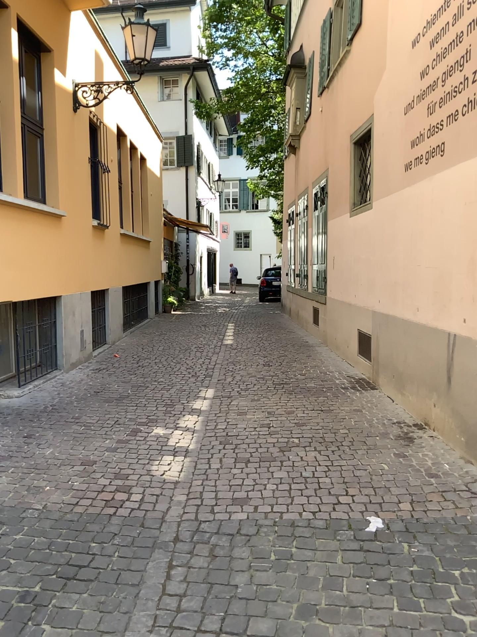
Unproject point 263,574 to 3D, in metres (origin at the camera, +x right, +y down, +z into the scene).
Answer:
(0.12, 1.25, 2.58)

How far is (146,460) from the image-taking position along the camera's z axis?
405 cm

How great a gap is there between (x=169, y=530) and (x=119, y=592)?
23.7 inches

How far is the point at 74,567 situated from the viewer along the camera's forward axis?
2623 mm

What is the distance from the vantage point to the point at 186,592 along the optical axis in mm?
2451

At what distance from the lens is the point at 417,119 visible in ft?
15.4

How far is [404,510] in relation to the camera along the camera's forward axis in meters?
3.17

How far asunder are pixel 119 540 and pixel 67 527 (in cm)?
34

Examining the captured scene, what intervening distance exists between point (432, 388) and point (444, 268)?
1029mm

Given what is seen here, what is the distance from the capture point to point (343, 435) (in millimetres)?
4527

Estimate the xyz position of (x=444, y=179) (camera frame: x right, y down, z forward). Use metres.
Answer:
(1.66, -1.11, 4.28)

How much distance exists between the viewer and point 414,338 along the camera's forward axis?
488 centimetres

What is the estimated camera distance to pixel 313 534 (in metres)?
2.93

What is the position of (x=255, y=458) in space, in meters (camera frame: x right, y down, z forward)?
(0.13, 1.09, 4.10)

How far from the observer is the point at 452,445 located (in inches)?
165

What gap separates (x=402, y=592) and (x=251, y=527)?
921 mm

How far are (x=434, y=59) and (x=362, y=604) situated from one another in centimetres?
408
